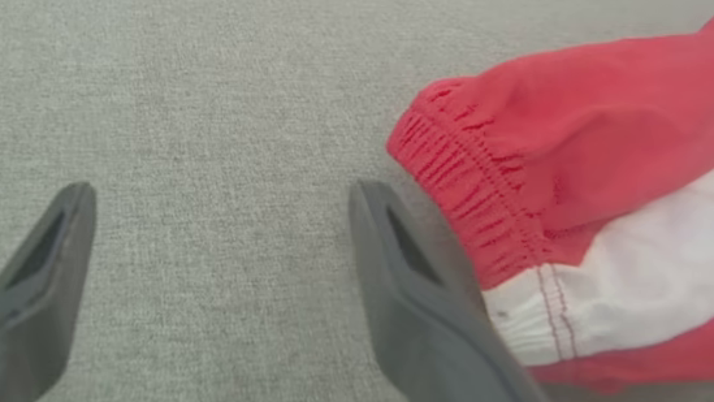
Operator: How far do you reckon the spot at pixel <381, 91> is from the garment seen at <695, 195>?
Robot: approximately 5.1 inches
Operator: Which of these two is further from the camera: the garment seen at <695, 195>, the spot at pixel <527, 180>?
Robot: the garment seen at <695, 195>
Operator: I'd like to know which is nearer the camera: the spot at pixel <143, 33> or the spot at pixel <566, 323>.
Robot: the spot at pixel <566, 323>
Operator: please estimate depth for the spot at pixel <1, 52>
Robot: approximately 10.2 inches
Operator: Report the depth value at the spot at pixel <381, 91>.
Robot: approximately 11.7 inches
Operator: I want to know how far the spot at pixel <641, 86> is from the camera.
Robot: approximately 8.9 inches
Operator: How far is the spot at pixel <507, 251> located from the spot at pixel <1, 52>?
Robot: approximately 9.1 inches
